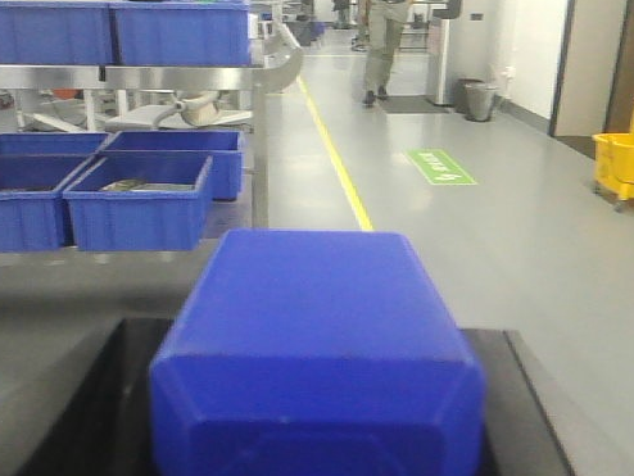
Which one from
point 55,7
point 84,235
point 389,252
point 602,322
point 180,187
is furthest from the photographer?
point 602,322

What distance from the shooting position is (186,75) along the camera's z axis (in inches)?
62.83

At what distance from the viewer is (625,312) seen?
7.343 ft

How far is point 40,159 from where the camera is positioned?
6.642 feet

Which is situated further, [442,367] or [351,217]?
[351,217]

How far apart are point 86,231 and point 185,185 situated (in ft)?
1.56

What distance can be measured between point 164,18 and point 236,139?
66.7cm

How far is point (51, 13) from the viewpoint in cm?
154.8

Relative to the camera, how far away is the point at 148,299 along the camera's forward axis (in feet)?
7.39

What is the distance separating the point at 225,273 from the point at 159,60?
1632 millimetres

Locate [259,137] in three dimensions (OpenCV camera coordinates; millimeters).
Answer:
(-148, -263, 1645)

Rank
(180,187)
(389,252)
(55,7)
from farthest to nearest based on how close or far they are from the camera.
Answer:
(180,187)
(55,7)
(389,252)

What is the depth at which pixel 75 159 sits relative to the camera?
2.05 meters

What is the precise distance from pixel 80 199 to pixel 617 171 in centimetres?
264.4

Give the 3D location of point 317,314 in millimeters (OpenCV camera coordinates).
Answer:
(0, 11, 89)

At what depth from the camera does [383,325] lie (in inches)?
3.42

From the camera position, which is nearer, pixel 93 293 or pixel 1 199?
pixel 1 199

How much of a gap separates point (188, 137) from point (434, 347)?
7.299 ft

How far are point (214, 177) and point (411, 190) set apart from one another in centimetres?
158.0

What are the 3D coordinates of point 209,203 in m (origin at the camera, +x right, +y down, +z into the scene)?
(-0.341, -0.112, 2.015)

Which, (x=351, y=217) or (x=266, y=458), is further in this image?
(x=351, y=217)

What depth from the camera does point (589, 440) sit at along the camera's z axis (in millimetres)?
82

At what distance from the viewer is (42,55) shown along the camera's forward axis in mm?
1579
